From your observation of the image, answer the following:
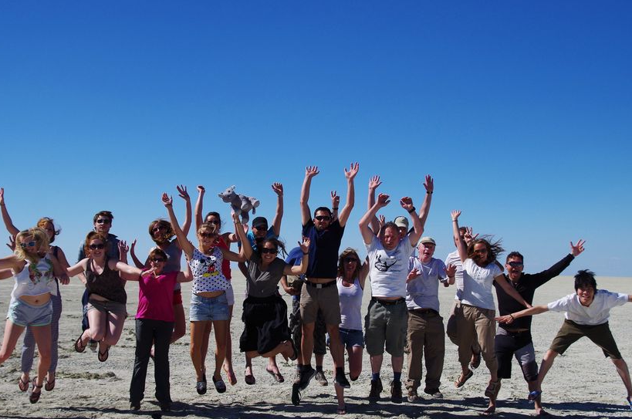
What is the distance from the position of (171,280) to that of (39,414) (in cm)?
233

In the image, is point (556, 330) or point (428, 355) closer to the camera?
point (428, 355)

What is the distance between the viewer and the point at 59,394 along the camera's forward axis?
7.87m

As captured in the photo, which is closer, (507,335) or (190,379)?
(507,335)

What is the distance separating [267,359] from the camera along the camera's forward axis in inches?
464

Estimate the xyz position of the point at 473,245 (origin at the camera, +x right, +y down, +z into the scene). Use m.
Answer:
(2.11, 0.49, 7.72)

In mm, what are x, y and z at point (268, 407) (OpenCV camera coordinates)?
(-626, 2626, 7540)

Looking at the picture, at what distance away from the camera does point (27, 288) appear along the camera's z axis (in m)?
6.56

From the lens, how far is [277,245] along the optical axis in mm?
7250

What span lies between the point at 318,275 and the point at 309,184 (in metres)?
1.24

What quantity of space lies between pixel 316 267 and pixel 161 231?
210cm

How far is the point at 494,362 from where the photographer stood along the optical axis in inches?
285

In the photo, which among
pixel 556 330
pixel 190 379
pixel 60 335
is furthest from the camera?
pixel 556 330

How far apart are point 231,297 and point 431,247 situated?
117 inches

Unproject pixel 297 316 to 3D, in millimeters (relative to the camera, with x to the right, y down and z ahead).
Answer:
(-248, 1432, 7593)

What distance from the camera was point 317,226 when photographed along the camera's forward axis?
7.32m

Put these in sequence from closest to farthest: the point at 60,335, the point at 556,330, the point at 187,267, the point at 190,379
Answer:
the point at 187,267 → the point at 190,379 → the point at 60,335 → the point at 556,330

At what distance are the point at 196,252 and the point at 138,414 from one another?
210 centimetres

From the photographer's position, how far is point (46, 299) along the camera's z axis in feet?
21.9

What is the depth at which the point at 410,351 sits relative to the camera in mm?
8083

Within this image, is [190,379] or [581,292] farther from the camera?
[190,379]

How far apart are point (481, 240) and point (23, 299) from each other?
5.73 m

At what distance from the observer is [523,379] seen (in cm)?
973
